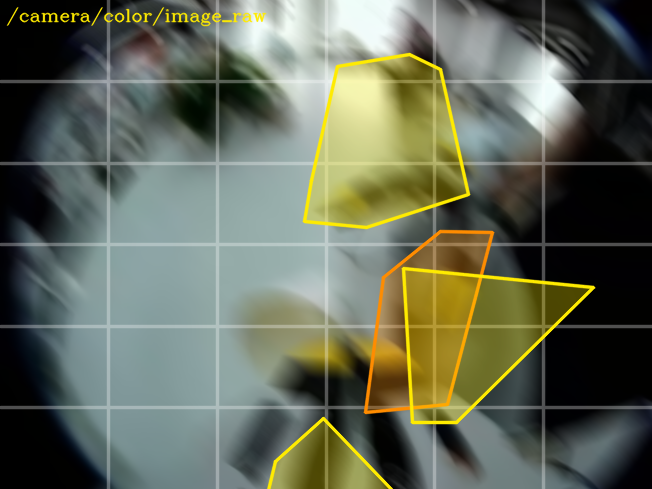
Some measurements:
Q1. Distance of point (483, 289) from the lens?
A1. 25.5 cm

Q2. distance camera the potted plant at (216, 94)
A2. 40.5 cm

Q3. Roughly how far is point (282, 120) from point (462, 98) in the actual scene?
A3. 446.1 cm

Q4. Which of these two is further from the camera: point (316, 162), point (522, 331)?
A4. point (316, 162)

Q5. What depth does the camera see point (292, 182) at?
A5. 48.3 cm

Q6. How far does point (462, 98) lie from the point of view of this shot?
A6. 316.7 cm

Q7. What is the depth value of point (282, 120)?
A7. 62.6 cm

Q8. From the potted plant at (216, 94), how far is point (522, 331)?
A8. 82.8 cm

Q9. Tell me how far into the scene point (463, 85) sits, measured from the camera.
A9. 289.8 cm

